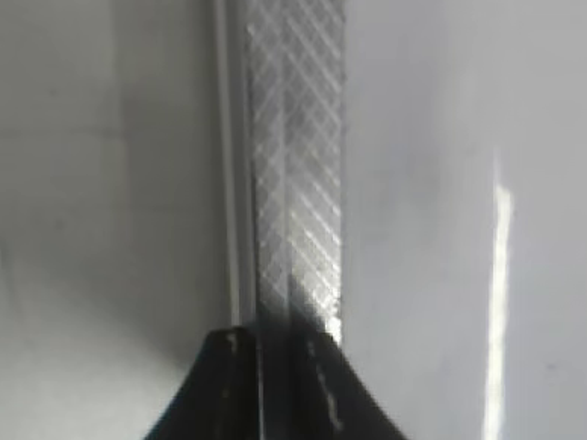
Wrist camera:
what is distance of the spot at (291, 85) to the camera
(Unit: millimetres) about 102 mm
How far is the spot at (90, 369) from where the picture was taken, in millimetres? about 113 mm
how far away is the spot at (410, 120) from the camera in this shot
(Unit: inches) about 4.4 in
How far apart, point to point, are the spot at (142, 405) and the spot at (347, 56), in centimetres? about 6.3 cm
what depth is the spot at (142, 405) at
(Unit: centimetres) about 11.8 cm
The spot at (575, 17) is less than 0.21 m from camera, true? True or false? true
